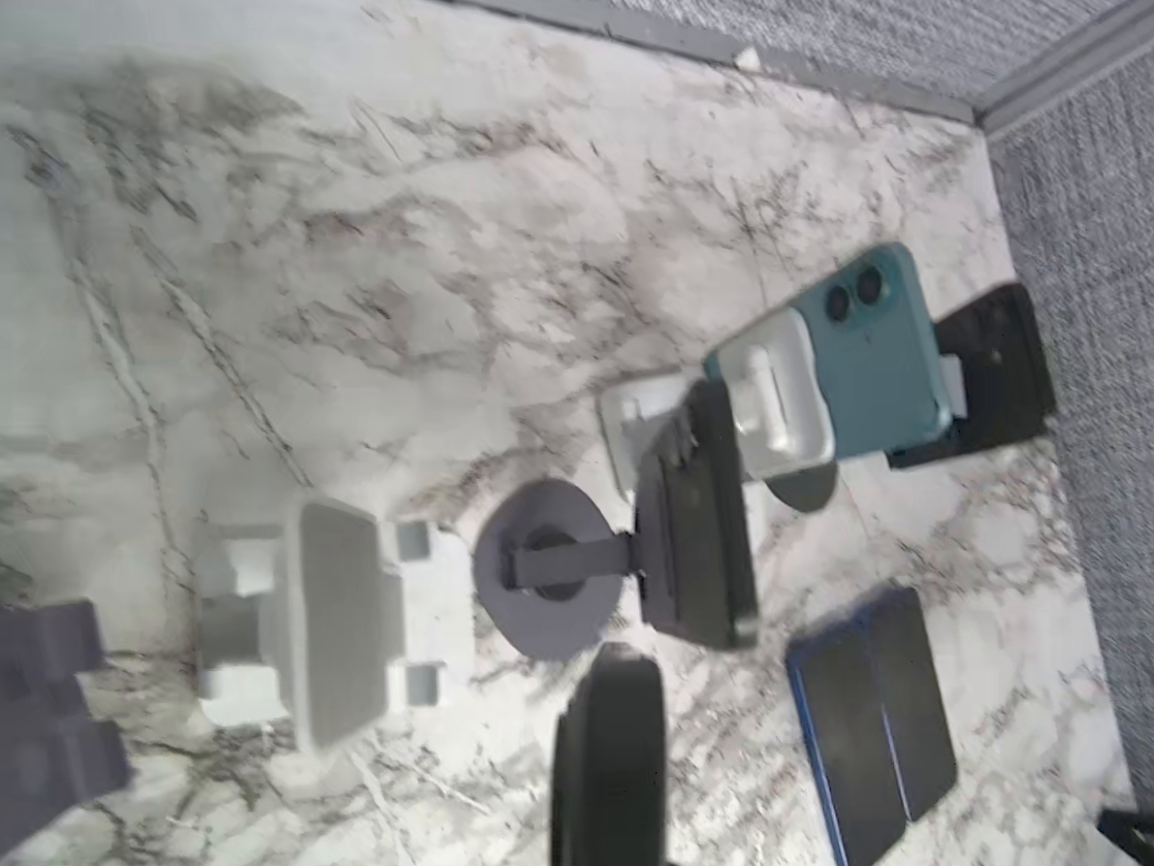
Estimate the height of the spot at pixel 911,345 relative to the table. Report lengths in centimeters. 17.1 cm.
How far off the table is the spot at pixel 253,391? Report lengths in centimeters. 0.0 cm.
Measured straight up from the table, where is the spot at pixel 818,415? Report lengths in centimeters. 12.1 cm.
